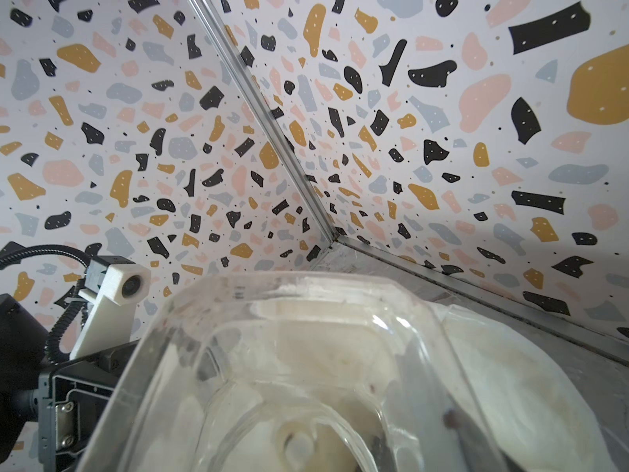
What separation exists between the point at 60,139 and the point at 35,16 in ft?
0.619

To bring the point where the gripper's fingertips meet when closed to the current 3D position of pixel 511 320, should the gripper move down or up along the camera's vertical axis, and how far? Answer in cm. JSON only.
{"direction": "down", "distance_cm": 7.8}

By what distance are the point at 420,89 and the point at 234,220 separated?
0.508m

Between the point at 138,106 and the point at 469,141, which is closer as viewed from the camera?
the point at 469,141

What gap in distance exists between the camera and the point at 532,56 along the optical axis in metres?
0.267

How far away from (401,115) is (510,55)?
14.7 cm

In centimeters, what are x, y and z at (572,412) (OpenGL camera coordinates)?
(12.1, -7.8, -13.6)

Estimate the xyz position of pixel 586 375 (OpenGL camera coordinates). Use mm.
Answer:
(355, -171, -377)

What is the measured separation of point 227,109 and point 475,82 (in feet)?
1.688

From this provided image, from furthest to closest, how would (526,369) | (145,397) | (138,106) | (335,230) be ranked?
(335,230)
(138,106)
(526,369)
(145,397)

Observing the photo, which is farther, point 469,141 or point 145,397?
point 469,141

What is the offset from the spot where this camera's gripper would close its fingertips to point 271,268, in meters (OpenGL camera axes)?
(-0.126, -0.041, -0.696)

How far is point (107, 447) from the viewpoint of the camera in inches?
2.37

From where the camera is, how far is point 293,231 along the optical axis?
0.805m

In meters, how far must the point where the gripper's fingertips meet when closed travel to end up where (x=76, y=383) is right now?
0.181

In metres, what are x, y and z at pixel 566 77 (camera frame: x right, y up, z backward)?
(0.231, 0.136, -0.262)

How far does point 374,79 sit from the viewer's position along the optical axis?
39.9cm

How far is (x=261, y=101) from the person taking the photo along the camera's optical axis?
636 mm

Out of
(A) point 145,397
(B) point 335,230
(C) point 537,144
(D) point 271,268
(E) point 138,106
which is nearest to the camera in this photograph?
(A) point 145,397

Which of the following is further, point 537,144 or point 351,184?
point 351,184

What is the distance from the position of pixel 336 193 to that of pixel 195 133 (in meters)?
0.371

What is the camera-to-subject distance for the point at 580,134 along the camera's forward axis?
0.930ft

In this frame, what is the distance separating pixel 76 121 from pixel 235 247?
416 millimetres

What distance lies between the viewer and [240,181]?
2.233ft

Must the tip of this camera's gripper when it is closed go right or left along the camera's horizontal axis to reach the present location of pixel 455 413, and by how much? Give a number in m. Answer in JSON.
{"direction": "right", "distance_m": 0.047}

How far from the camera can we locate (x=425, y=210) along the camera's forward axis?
1.668 ft

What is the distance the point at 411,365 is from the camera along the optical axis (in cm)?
9.5
